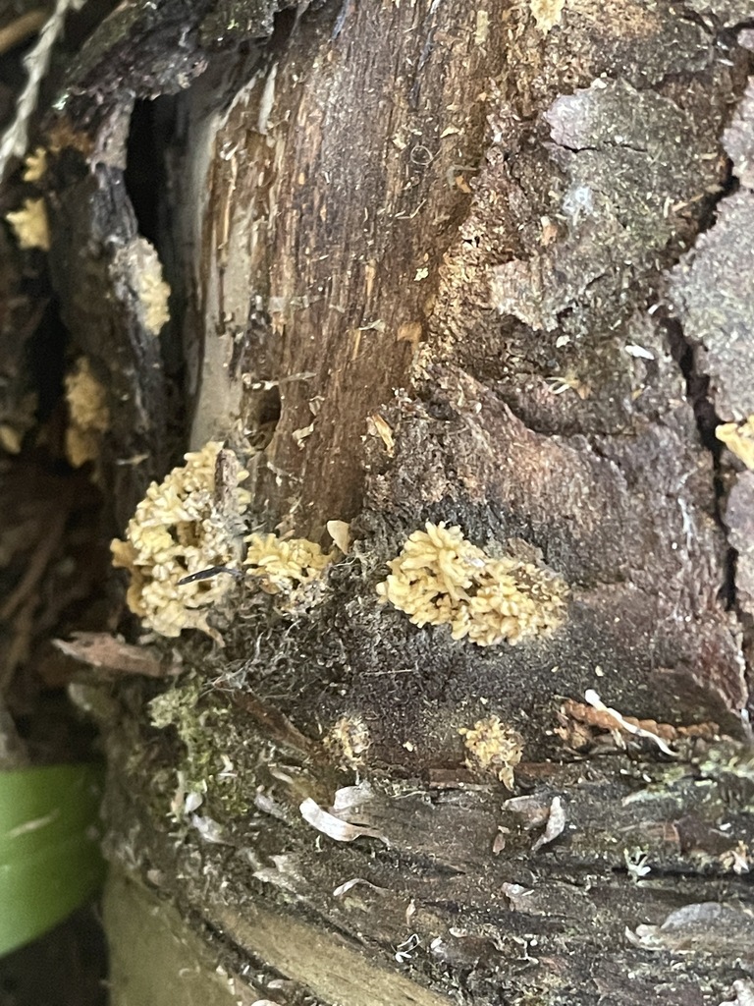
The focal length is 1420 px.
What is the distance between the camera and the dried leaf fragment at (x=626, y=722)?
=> Looks like 17.9 centimeters.
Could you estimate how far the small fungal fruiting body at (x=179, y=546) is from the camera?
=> It's roughly 20.2 centimeters from the lens.
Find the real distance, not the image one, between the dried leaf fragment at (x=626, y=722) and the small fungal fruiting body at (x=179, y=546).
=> It's about 6.7 centimeters.
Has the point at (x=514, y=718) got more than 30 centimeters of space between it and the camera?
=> No.
